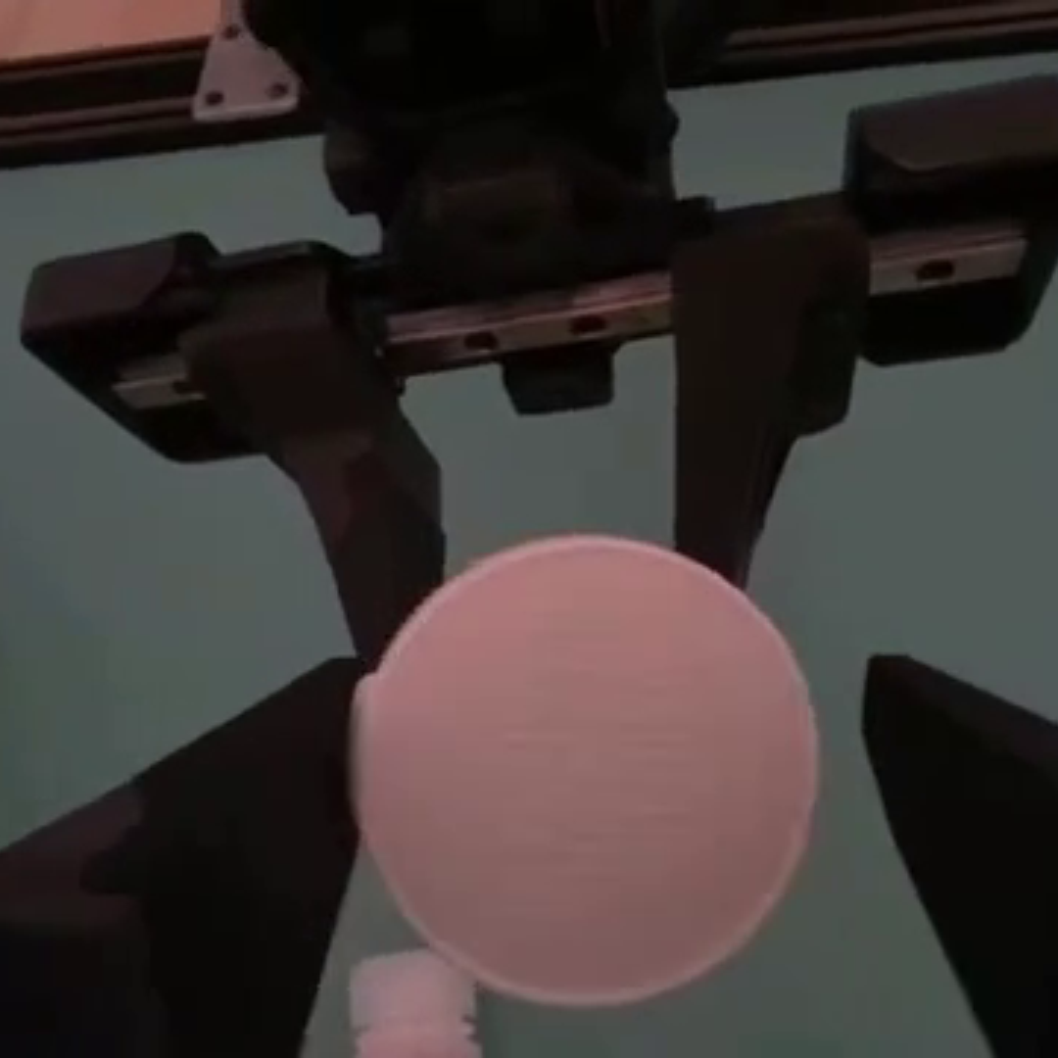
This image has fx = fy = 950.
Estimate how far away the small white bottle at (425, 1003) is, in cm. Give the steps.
Real span ≈ 3.0 cm
Edge pixels: (351, 1003), (474, 1003)
Apparent span = 474 − 351 = 123 px
Depth = focal length × real span / apparent span = 950 × 3.0 / 123 = 23.2 cm
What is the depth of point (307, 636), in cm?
31.4
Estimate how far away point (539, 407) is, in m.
0.189
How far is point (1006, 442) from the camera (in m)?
0.322
